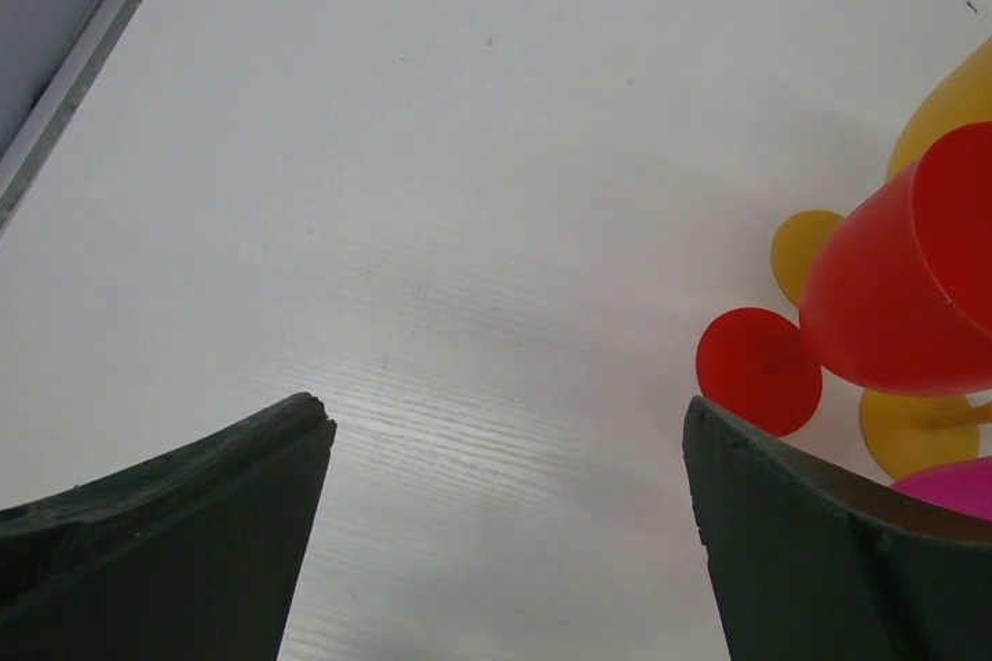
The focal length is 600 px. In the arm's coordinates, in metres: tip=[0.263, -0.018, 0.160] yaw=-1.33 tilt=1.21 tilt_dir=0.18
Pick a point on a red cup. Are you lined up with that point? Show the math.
Red cup: at (949, 310)
Going straight down, the gripper lands at: (467, 465)
Gap right in the picture ≈ 0.126 m
Gap up in the picture ≈ 0.030 m
Picture right, in the arm's axes = (cos(yaw), sin(yaw)) = (cos(-1.33), sin(-1.33)) = (0.238, -0.971)
Picture up, in the arm's axes = (-sin(yaw), cos(yaw)) = (0.971, 0.238)
Move = gap right × picture right + gap up × picture up = 0.126 × (0.238, -0.971) + 0.030 × (0.971, 0.238) = (0.059, -0.115) m
Target = tip + move = (0.263, -0.018) + (0.059, -0.115) = (0.322, -0.133) m
Length of the move = √(0.059² + (-0.115)²) = 0.129 m
Lined up (within 0.02 m)? 0.129 ≥ 0.02, so no
